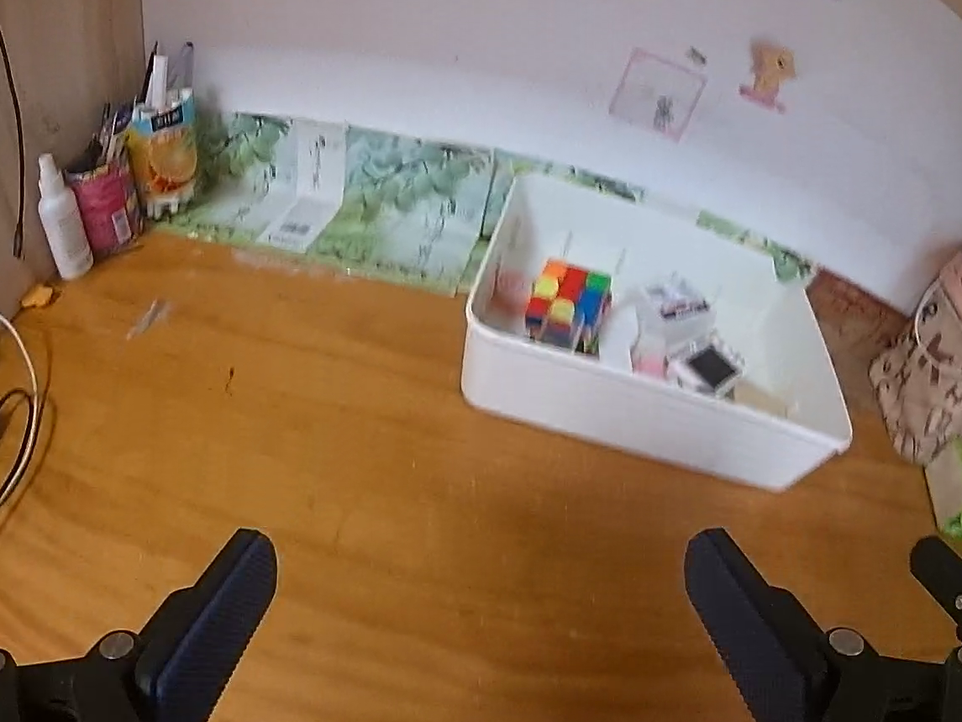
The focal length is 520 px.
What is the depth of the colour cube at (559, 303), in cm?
40.2
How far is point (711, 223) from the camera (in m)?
0.47
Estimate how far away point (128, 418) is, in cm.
32.5
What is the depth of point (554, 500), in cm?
35.1
